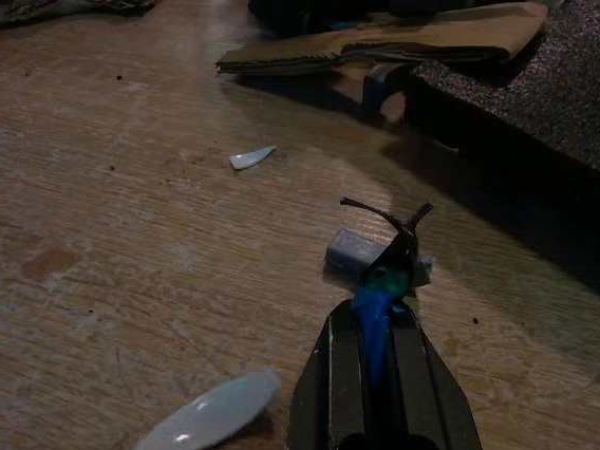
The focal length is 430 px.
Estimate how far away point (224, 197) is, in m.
0.156
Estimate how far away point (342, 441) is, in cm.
6.7
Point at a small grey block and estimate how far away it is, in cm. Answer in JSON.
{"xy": [356, 250], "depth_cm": 12.8}
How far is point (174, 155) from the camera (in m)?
0.174
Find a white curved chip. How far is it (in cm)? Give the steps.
Position in the image: (204, 419)
Edges: (190, 402), (215, 444)
Size in the image = sqrt((215 - 190)^2 + (444 - 402)^2) = 49 px
Real size: about 1.1 cm
Depth = focal length * real size / size in the image = 430 * 1.1 / 49 = 9.7 cm
